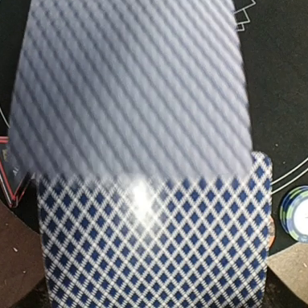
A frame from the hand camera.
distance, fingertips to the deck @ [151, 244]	0.040 m
